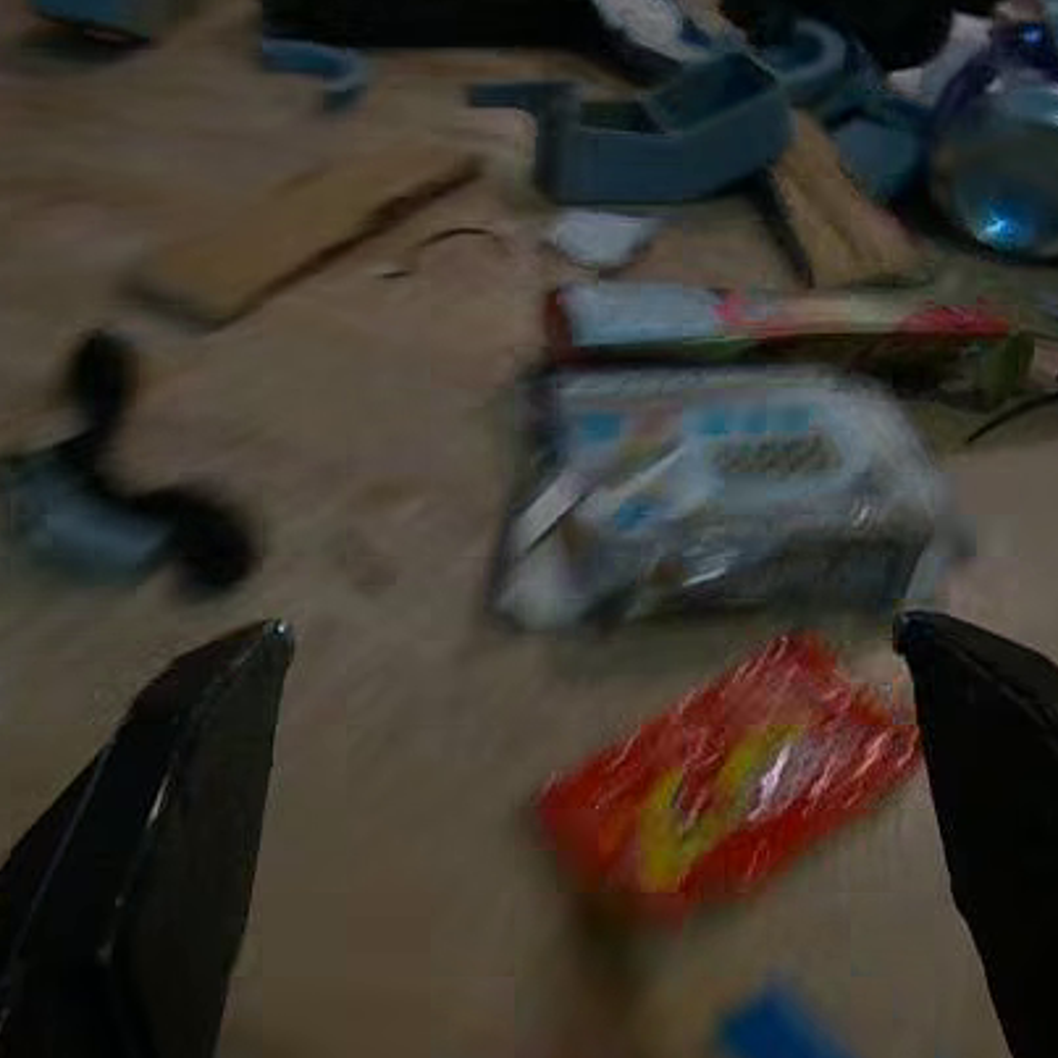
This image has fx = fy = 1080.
1. For my lab report, what is the width of the red wrapper, in meters? Use a full sentence.
A grasp on the red wrapper requires a jaw opening of about 0.038 metres.
2. Estimate depth: the silver packet. Measure in meters. Use a full sentence.
The silver packet appears at a camera distance of 0.246 metres.
